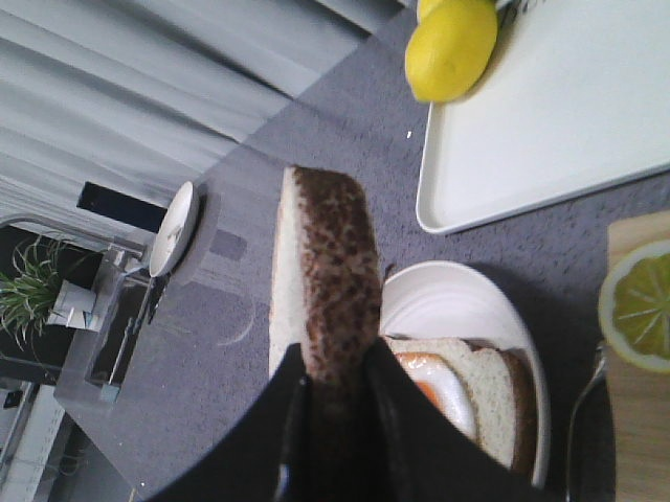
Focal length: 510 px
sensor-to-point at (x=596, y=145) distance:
11.8 inches
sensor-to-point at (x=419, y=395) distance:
3.4 inches
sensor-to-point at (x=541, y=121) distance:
13.6 inches
